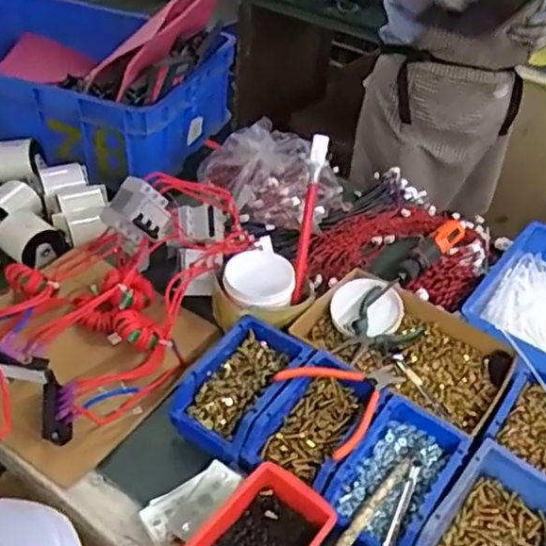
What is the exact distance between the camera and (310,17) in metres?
1.92

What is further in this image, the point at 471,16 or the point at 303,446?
the point at 471,16

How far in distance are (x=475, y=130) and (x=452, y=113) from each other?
84 millimetres

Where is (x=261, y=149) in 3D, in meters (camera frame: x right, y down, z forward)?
(-0.019, -0.214, 1.066)

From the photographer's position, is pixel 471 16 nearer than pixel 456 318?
No

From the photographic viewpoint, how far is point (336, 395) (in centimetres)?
75.6

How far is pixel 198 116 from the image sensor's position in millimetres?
1263

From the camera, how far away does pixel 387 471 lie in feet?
2.30

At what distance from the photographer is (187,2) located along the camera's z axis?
1.17m

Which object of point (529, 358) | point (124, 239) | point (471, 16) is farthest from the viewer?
point (471, 16)

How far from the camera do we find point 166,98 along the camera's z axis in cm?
110.8

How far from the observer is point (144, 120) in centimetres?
109.6

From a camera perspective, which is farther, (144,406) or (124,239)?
(124,239)

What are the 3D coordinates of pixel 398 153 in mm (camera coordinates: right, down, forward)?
(287, -274, 1393)

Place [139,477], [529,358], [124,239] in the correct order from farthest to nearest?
1. [124,239]
2. [529,358]
3. [139,477]

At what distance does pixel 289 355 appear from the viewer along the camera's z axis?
0.79m

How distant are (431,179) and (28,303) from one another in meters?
1.00

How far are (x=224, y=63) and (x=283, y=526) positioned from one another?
0.95m

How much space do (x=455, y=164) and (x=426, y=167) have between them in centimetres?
6.9

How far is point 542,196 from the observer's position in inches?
70.54

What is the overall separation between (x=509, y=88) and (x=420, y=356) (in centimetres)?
78.0

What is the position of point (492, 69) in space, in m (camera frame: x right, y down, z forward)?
(0.471, -0.437, 1.290)

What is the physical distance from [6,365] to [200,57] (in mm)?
740
